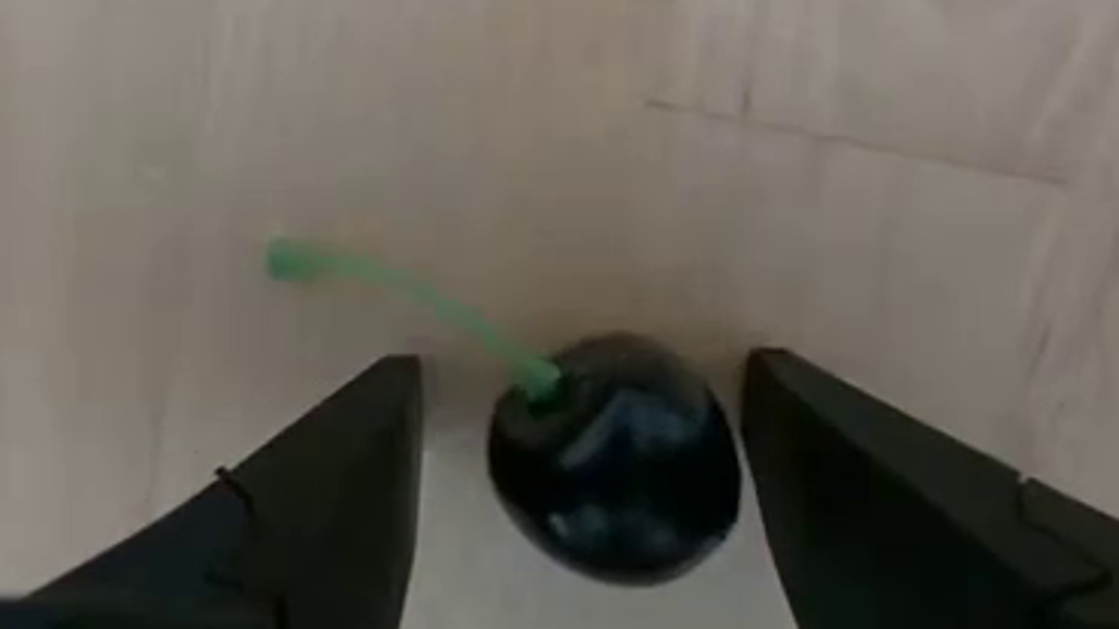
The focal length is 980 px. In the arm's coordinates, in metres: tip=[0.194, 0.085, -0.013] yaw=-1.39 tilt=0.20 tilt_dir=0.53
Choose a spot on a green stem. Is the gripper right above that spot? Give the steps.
Green stem: at (470, 322)
Where the gripper would land: (584, 391)
Gap right in the picture ≈ -0.013 m
Gap up in the picture ≈ 0.008 m
Picture right, in the arm's axes = (cos(yaw), sin(yaw)) = (cos(-1.39), sin(-1.39)) = (0.180, -0.984)
Picture up, in the arm's axes = (-sin(yaw), cos(yaw)) = (0.984, 0.180)
Move = gap right × picture right + gap up × picture up = -0.013 × (0.180, -0.984) + 0.008 × (0.984, 0.180) = (0.006, 0.014) m
Goal = tip + move = (0.194, 0.085) + (0.006, 0.014) = (0.200, 0.099) m
Length of the move = √(0.006² + 0.014²) = 0.015 m
Lined up (within 0.02 m)? 0.015 < 0.02, so yes
